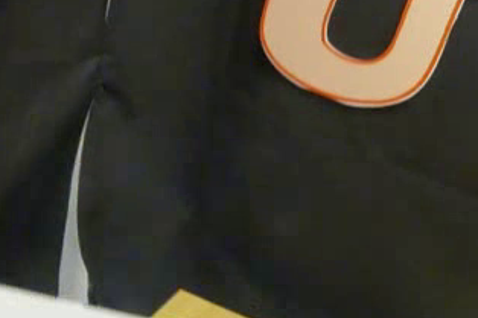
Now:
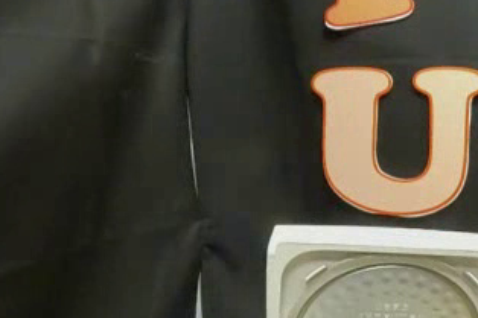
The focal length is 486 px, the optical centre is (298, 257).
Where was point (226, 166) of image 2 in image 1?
[147, 5]
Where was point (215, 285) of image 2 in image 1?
[103, 132]
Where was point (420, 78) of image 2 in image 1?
out of view
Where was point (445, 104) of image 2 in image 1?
out of view
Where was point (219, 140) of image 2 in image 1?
out of view
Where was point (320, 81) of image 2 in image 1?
out of view
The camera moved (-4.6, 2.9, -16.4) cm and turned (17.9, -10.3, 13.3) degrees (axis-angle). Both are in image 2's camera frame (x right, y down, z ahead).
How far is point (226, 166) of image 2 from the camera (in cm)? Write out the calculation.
In image 1: (147, 5)
Lens distortion: too large to triangulate
Depth by eye ≈ 106.7 cm
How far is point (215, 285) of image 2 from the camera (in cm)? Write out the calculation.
In image 1: (103, 132)
Lens distortion: too large to triangulate
Depth by eye ≈ 113.5 cm
